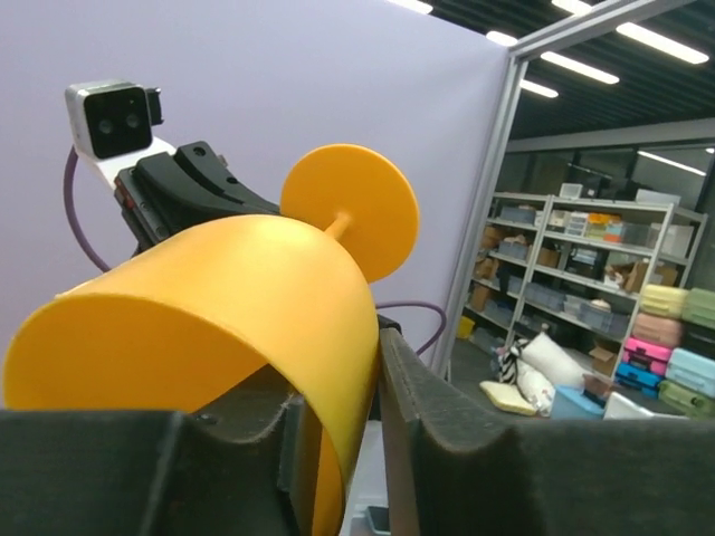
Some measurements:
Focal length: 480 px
**Question:** Tell me the distance between the camera and point (652, 69).
**Answer:** 354 cm

**Question:** Can you see whether point (387, 207) or point (47, 179) is farther from the camera?
**Answer:** point (47, 179)

**Question:** What's the distance from my viewpoint to point (497, 394)?
**Answer:** 391 cm

**Question:** how far is it point (531, 149) to point (47, 179)
**Answer:** 554 cm

**Question:** How far off is point (695, 165) from whoever took this picture?
**Answer:** 409 cm

